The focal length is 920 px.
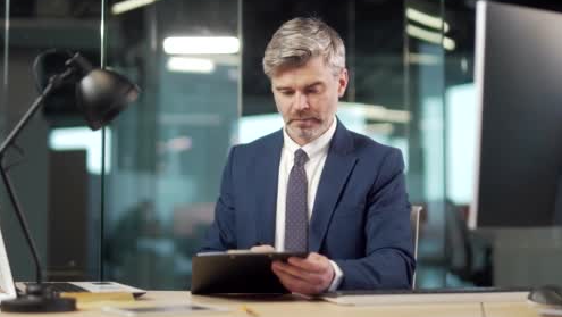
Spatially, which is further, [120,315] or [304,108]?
[304,108]

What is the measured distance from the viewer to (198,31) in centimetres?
496

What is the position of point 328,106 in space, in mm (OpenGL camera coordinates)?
(133, 146, -2560)

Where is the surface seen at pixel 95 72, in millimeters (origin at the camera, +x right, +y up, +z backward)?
(-405, 189, -2019)

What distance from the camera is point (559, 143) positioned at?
5.63 feet

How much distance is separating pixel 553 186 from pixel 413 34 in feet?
13.4

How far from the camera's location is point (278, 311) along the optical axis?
184 centimetres

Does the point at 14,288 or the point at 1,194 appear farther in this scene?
the point at 1,194

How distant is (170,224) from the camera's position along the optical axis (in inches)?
216

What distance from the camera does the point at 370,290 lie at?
7.08 ft

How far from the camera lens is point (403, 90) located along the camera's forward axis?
19.9ft

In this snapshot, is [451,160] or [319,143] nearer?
[319,143]

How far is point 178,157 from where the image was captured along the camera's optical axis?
560cm

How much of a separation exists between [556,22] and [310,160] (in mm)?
997

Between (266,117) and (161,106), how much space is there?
0.72 m

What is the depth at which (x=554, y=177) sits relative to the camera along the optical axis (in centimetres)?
173

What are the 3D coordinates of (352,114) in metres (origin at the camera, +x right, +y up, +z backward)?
(0.44, 0.27, -5.68)

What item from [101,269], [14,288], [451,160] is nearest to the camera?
[14,288]

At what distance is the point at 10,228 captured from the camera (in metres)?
4.18

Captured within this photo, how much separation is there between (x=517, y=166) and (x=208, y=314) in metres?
0.65

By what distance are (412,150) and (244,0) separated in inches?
65.2

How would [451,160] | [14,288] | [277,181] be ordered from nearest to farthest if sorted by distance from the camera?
[14,288] → [277,181] → [451,160]

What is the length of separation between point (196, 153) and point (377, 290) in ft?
11.6
